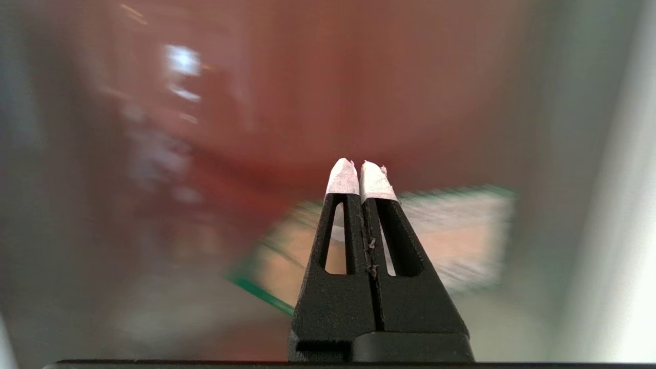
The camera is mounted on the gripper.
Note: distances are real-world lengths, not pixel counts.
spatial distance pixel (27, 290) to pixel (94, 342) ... 6.0 cm
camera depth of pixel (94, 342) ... 24.9 cm
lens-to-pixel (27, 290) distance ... 23.1 cm
